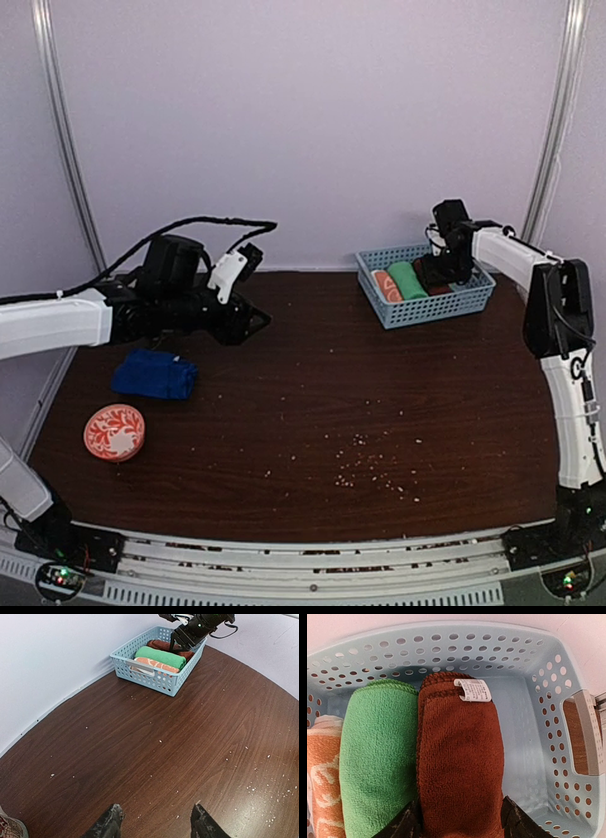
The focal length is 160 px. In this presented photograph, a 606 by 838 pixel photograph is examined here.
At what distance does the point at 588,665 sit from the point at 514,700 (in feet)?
0.428

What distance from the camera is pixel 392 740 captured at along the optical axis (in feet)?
0.332

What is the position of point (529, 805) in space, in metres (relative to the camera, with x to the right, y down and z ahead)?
(0.086, 0.098, 0.163)

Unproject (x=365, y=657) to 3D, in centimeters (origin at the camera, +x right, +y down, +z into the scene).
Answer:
(-8.4, -6.1, 11.7)

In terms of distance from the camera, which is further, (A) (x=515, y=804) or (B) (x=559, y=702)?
(B) (x=559, y=702)

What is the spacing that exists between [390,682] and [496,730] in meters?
0.087

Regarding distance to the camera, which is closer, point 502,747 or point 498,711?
point 502,747

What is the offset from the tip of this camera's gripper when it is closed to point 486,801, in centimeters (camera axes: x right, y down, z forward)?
(1.6, -0.5, 0.1)

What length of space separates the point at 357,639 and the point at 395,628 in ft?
0.107

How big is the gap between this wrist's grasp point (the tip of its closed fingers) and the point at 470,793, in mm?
13

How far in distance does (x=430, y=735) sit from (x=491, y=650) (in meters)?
0.104

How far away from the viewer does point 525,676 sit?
7.50 inches

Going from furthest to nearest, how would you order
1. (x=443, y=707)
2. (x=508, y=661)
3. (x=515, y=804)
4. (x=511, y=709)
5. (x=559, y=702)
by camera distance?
1. (x=511, y=709)
2. (x=508, y=661)
3. (x=559, y=702)
4. (x=443, y=707)
5. (x=515, y=804)

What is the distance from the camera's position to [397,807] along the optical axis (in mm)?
90

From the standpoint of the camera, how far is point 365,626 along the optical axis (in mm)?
121

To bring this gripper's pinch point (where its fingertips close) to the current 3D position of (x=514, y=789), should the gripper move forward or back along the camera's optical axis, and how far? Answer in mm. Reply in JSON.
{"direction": "forward", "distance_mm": 73}

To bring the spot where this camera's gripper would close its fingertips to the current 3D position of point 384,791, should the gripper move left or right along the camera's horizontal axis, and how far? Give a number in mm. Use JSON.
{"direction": "left", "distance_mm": 50}

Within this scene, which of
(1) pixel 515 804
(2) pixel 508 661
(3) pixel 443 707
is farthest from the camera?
(2) pixel 508 661

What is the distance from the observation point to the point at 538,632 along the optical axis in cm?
11.8

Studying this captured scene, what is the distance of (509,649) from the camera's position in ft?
0.466

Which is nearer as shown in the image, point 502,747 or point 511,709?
point 502,747

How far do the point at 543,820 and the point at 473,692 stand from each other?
17.0cm

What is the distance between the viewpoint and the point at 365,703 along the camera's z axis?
102mm

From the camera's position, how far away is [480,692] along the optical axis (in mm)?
108

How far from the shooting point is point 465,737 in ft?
0.326

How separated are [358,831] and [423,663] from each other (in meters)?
0.155

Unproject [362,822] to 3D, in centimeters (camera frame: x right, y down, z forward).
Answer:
(-6.6, 6.6, 7.9)
